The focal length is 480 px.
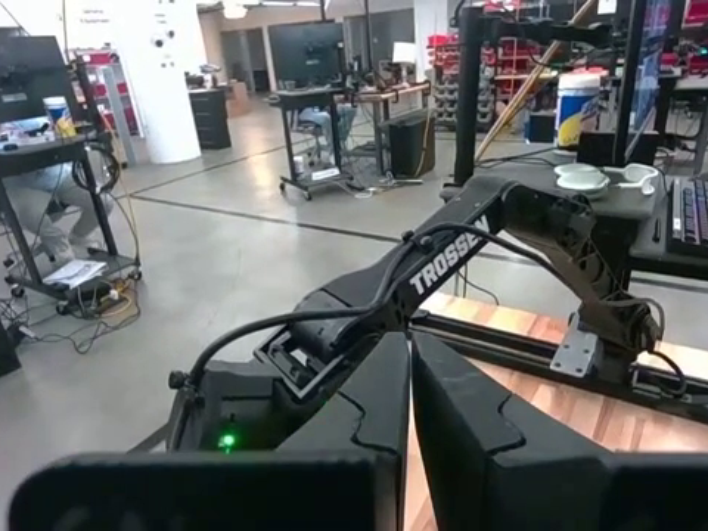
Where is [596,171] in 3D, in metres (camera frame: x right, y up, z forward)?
(0.555, 0.214, 1.078)

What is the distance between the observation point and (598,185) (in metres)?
1.019

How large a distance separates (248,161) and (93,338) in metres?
3.676

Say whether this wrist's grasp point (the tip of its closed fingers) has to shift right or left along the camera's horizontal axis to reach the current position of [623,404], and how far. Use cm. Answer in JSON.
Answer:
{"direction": "right", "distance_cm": 36.5}

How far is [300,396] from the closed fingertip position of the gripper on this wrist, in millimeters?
230

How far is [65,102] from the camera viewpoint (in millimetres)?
2845

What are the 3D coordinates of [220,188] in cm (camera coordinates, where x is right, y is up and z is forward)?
(-139.6, 80.9, 504.2)

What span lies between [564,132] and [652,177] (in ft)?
1.158

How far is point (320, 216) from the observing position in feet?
13.346

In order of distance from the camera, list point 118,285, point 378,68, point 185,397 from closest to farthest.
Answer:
point 185,397 → point 118,285 → point 378,68

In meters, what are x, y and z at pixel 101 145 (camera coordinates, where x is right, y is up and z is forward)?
(-1.515, 0.720, 2.888)

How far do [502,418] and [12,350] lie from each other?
294.5 centimetres

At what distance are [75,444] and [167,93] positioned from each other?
4.309m

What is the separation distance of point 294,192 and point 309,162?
440 millimetres

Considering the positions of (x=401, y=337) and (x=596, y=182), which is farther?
(x=596, y=182)

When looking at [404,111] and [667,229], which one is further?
[404,111]

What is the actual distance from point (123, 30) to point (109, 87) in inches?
22.51

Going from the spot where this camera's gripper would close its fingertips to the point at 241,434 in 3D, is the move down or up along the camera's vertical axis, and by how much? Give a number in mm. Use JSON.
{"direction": "down", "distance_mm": 89}

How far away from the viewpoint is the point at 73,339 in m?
2.620

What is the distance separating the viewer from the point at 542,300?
242.1 cm

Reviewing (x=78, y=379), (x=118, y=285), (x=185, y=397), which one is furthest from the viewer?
(x=118, y=285)

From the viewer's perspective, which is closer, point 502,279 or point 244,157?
point 502,279

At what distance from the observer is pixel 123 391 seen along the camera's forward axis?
2.172 metres

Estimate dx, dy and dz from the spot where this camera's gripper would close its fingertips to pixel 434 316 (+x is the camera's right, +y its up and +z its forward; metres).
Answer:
(0.139, -0.076, 0.789)

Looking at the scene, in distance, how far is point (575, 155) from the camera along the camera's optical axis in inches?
49.91

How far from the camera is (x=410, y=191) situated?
14.762 ft

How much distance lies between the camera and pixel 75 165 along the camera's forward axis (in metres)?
2.791
